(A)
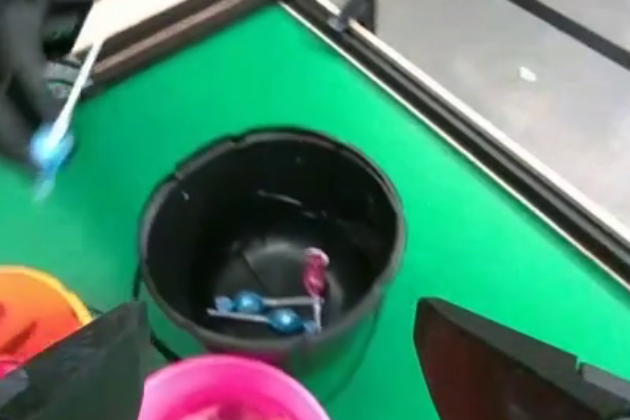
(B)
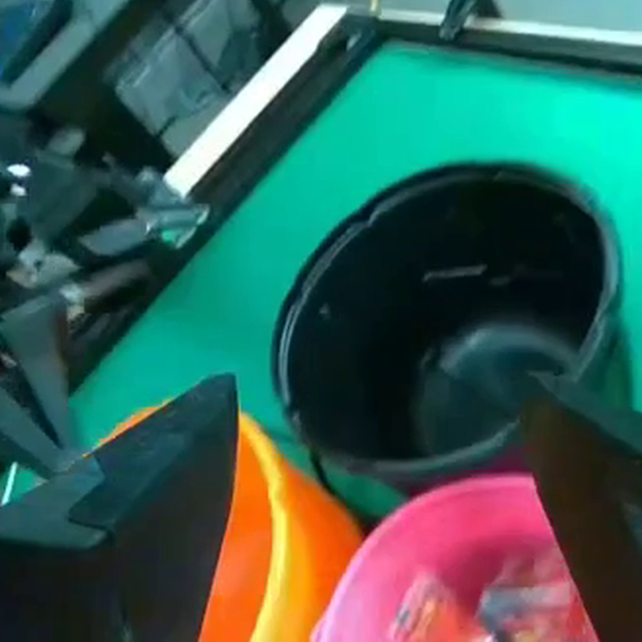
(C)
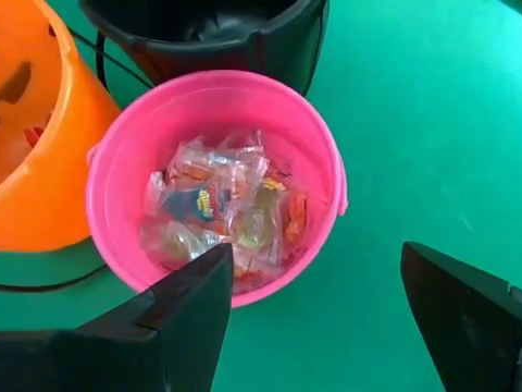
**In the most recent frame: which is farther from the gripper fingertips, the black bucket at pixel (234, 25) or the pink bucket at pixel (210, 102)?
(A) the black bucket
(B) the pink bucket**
A

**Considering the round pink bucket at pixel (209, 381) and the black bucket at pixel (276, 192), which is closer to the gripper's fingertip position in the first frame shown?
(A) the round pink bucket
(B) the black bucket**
A

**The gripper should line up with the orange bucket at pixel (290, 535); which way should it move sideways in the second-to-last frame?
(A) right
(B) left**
B

